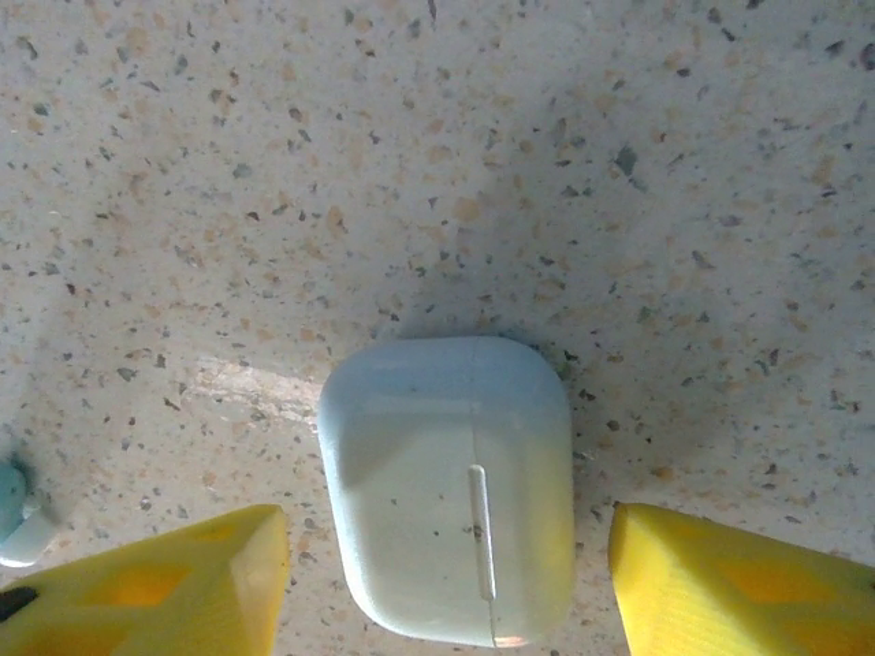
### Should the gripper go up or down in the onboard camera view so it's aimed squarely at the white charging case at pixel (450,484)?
up

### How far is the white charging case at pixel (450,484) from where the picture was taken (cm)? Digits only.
8.6

